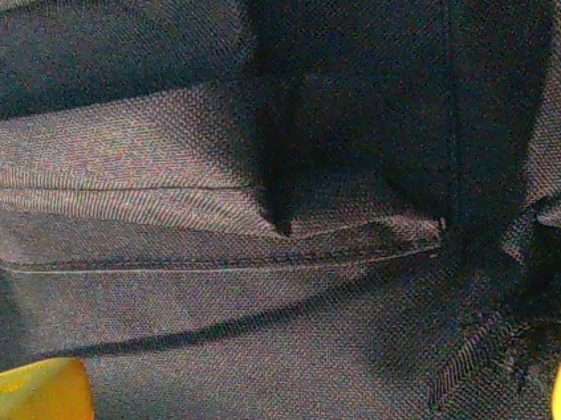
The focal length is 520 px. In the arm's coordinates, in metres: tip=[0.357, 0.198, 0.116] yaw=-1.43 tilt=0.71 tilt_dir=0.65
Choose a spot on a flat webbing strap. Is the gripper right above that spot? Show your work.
Flat webbing strap: at (471, 362)
Where the gripper would land: (389, 347)
Error right in the picture ≈ 0.021 m
Error up in the picture ≈ -0.002 m
Picture right, in the arm's axes = (cos(yaw), sin(yaw)) = (cos(-1.43), sin(-1.43)) = (0.140, -0.990)
Picture up, in the arm's axes = (-sin(yaw), cos(yaw)) = (0.990, 0.140)
Move = error right · picture right + error up · picture up = 0.021 · (0.140, -0.990) + (-0.002) · (0.990, 0.140) = (0.001, -0.021) m
Target = tip + move = (0.357, 0.198) + (0.001, -0.021) = (0.358, 0.177) m
Length of the move = √(0.001² + (-0.021)²) = 0.021 m
Lined up (within 0.02 m)? 0.021 ≥ 0.02, so no
